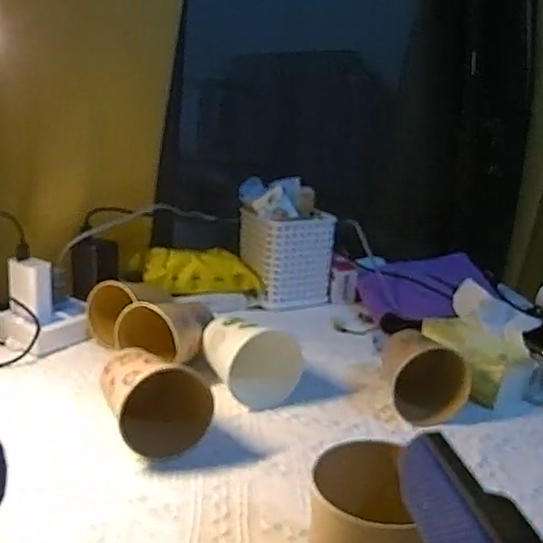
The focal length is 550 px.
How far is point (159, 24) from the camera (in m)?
0.545
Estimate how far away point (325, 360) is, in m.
0.550
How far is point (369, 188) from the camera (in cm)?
113.0
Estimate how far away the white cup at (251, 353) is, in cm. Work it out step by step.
True size ≈ 6.3 cm
Endpoints: (236, 399), (261, 326)
Size in pixels = √((261 - 236)² + (399 - 326)²) = 77 px
Depth = focal length × true size / size in pixels = 550 × 6.3 / 77 = 45.0 cm
